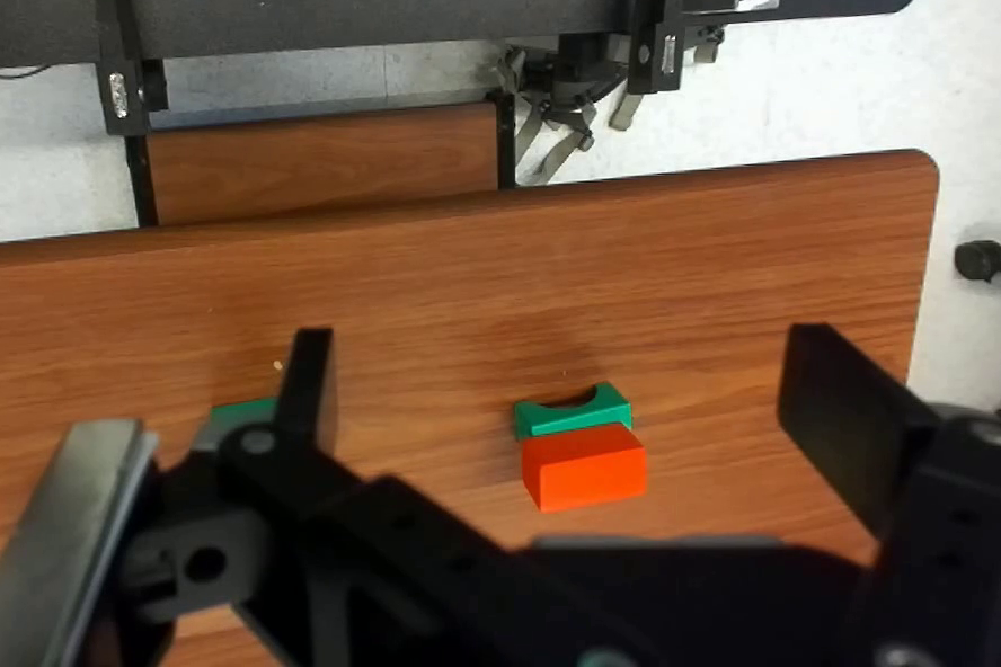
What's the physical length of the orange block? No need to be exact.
Approx. 3 inches.
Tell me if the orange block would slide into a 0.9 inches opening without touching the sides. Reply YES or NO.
NO.
